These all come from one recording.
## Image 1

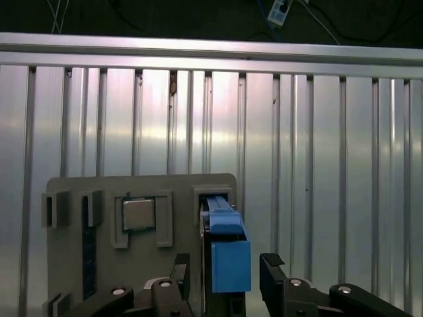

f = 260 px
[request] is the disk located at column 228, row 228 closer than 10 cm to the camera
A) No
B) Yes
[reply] A) No
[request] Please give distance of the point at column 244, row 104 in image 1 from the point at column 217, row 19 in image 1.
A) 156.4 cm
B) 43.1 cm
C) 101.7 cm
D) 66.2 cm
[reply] C) 101.7 cm
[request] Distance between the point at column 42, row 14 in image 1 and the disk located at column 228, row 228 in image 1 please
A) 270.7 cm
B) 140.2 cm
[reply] B) 140.2 cm
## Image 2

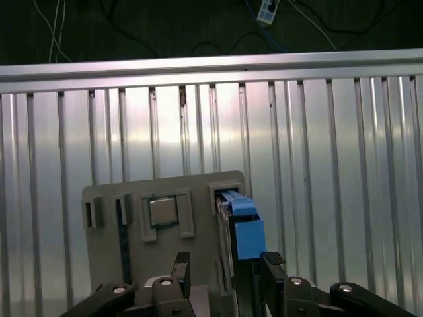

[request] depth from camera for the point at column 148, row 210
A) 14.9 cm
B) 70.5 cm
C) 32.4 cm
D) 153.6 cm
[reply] C) 32.4 cm
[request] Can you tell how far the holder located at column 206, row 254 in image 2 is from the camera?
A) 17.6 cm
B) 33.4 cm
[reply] B) 33.4 cm
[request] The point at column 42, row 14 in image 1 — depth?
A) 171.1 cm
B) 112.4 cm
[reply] B) 112.4 cm
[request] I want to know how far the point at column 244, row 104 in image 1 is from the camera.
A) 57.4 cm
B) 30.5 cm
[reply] B) 30.5 cm
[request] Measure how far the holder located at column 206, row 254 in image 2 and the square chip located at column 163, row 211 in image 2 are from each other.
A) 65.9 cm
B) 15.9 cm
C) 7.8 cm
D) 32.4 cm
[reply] C) 7.8 cm
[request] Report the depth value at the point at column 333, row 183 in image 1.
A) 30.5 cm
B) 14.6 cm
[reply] A) 30.5 cm
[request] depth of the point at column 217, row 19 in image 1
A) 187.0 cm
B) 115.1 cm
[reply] B) 115.1 cm
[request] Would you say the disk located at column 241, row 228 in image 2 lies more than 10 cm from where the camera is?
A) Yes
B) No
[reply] A) Yes
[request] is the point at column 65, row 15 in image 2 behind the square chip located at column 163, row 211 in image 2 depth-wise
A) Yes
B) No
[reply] A) Yes
